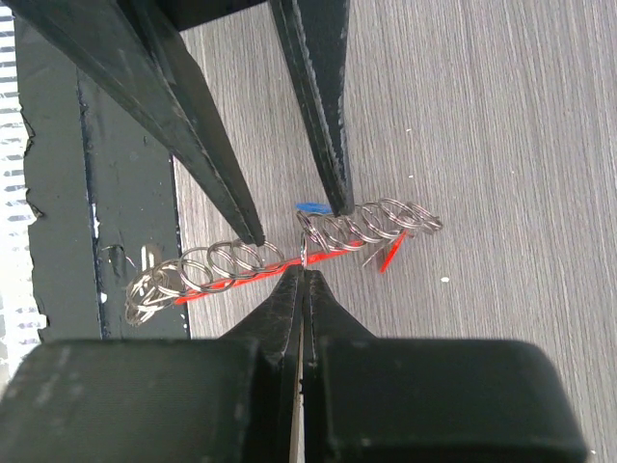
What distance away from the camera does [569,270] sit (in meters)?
0.28

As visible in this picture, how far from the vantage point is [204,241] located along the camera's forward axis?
0.891ft

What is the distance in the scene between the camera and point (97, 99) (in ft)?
0.88

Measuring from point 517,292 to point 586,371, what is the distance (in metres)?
0.08

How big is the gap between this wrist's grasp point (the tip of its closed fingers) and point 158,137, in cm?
7.7

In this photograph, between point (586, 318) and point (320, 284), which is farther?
point (586, 318)

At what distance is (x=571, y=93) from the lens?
28.4 centimetres

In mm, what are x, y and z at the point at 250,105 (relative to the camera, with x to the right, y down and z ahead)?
(-44, -91, 274)

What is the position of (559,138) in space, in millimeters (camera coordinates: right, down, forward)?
(190, -70, 284)

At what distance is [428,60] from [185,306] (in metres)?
0.25

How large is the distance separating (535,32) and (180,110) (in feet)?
1.00

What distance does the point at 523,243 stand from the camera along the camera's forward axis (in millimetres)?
282

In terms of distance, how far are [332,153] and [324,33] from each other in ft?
0.11

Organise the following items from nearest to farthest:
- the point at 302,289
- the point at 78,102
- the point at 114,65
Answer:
the point at 114,65
the point at 302,289
the point at 78,102

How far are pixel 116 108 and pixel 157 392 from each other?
11.34 inches

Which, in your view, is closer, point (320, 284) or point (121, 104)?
point (121, 104)

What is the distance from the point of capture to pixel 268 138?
274mm

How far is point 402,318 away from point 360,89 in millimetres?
172

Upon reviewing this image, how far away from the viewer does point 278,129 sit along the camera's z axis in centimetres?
27.5

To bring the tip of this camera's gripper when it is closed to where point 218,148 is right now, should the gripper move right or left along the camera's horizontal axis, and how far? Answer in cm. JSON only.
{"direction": "left", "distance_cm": 2.3}

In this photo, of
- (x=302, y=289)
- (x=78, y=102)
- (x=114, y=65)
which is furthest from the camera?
(x=78, y=102)

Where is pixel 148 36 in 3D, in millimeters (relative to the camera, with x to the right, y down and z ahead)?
(-35, -43, 82)

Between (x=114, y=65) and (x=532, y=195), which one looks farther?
(x=532, y=195)

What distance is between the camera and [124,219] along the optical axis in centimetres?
26.9

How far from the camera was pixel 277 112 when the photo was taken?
275 millimetres

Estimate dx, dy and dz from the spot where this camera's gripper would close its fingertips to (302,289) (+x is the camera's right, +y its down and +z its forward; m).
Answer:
(0.000, 0.000, -0.033)

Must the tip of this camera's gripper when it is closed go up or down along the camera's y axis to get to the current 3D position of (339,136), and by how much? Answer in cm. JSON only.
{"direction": "up", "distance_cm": 4.5}
